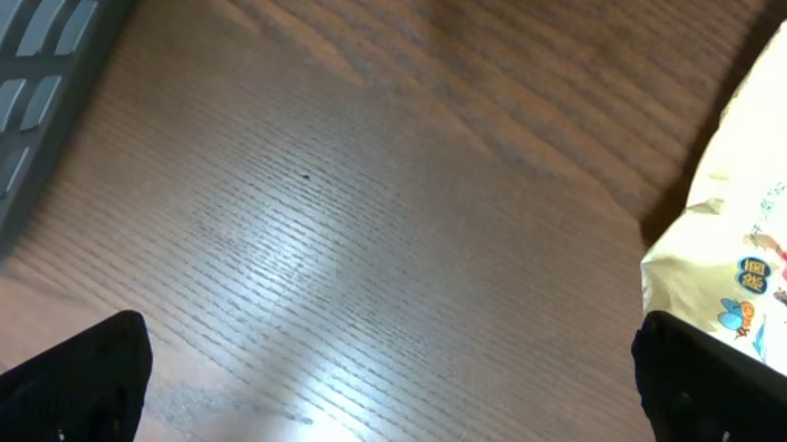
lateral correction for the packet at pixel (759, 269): 17 centimetres right
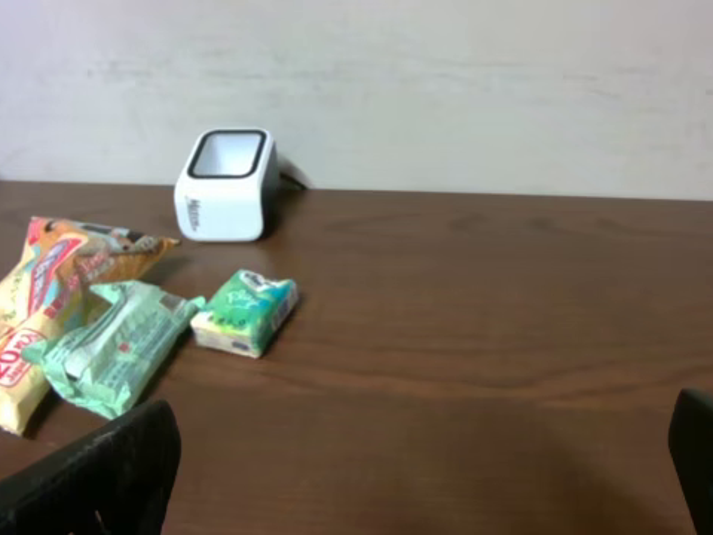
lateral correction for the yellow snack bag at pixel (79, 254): 26 centimetres left
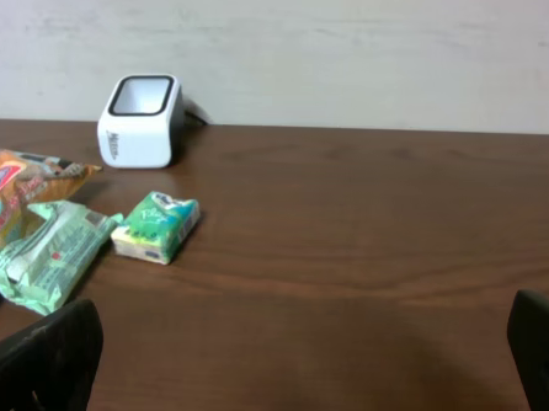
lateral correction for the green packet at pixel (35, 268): 20 centimetres left
